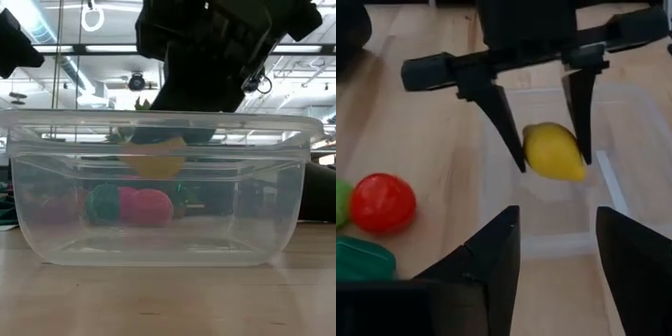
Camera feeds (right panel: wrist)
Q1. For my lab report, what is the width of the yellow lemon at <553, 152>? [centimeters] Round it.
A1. It's about 4 centimeters across.

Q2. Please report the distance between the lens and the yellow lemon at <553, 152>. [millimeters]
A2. Its depth is about 234 millimeters.

